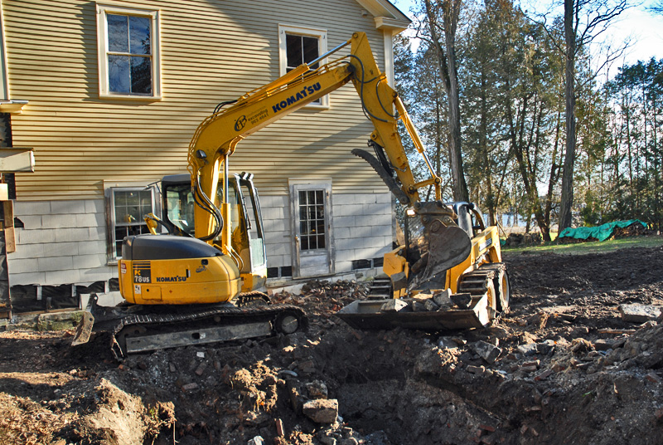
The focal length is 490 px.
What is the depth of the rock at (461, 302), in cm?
590.2
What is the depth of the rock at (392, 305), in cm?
613.3
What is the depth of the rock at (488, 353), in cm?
540.2
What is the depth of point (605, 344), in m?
5.21
